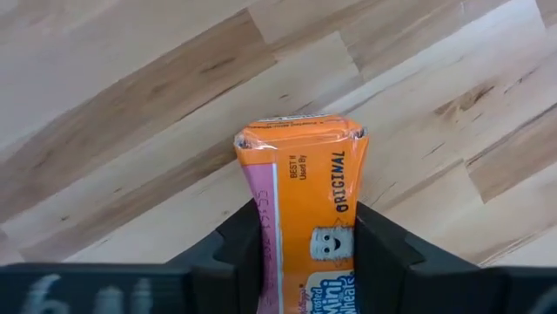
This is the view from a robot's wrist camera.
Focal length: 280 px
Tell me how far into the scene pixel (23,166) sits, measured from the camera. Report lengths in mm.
Around 202 millimetres

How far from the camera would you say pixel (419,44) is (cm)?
Around 21.1 centimetres

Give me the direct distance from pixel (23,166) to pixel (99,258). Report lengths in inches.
Around 3.4 inches

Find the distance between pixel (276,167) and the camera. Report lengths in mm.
Around 81 millimetres

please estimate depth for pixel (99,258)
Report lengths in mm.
Around 215 millimetres

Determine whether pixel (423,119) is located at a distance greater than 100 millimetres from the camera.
Yes

